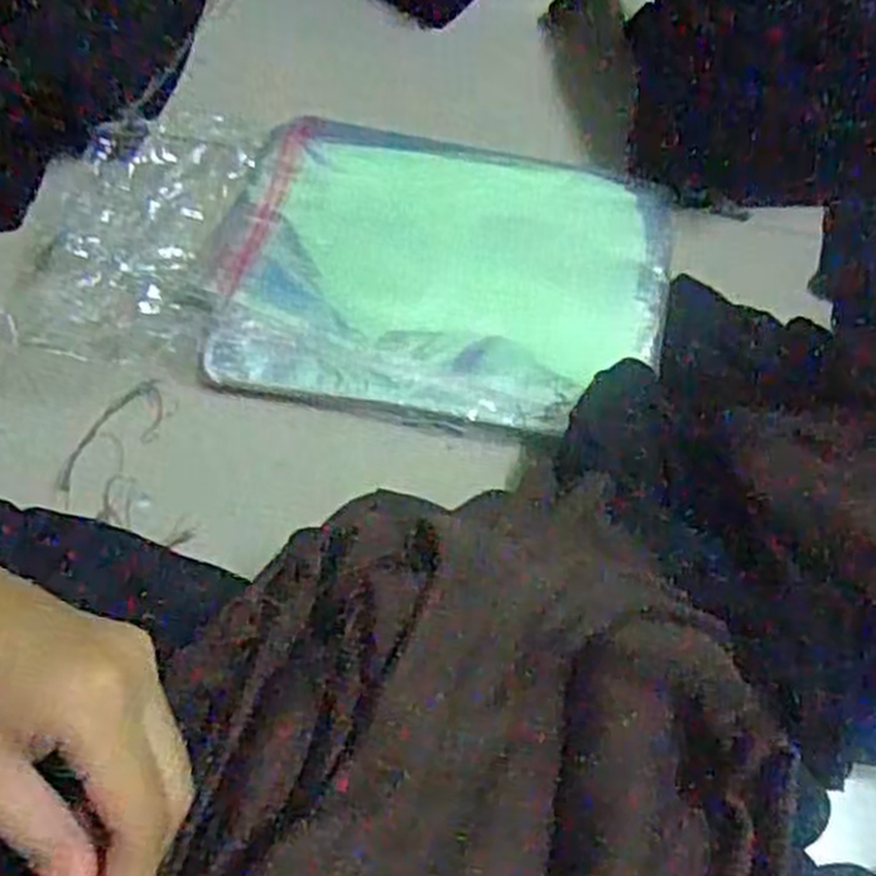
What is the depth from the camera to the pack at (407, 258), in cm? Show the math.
Opposite edges: (217, 246), (663, 314)
Real size parallel to the image plane ≈ 29.0 cm
Size in the image = √((663 - 217)² + (314 - 246)²) = 451 px
Focal length ≈ 920 px
Distance = focal length · real size / size in the image = 920 · 29.0 / 451 = 59.2 cm
